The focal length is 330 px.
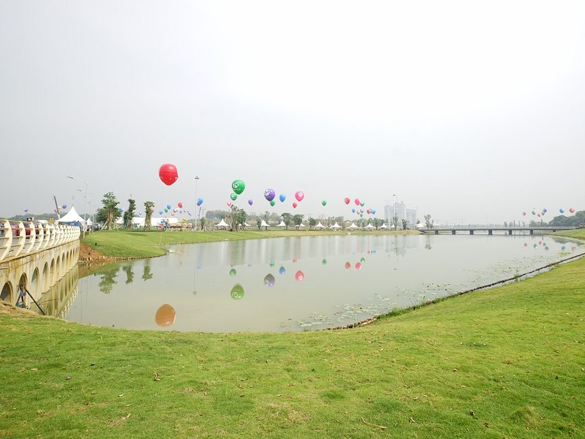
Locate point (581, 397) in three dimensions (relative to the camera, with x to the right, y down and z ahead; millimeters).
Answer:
(4540, 2798, 5102)

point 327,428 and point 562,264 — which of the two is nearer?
point 327,428

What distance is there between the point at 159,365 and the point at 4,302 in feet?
25.3

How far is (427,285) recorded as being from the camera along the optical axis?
22197 millimetres

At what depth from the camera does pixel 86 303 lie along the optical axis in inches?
706

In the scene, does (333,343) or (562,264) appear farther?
(562,264)

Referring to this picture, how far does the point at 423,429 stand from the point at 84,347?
7223mm

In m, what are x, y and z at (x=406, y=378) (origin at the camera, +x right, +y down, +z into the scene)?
(2.15, 2.99, 6.17)

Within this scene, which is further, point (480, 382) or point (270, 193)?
point (270, 193)

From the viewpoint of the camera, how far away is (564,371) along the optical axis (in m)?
6.01

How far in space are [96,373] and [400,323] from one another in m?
9.18

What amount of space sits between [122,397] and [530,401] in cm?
651

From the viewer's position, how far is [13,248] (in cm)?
1540

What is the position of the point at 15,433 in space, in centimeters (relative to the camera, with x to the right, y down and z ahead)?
(-356, 275, 431)

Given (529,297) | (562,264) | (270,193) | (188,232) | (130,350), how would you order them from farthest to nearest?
(188,232)
(270,193)
(562,264)
(529,297)
(130,350)

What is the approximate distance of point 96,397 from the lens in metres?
5.38

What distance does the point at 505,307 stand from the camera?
12150 millimetres

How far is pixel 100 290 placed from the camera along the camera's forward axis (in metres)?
21.3

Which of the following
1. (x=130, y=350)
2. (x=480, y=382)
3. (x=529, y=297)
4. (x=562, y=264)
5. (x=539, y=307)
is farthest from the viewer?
(x=562, y=264)

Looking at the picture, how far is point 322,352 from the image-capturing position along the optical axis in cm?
795

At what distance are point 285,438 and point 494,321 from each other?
8.40 m

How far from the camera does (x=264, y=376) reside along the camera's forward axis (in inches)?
254

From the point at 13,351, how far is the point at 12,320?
291cm
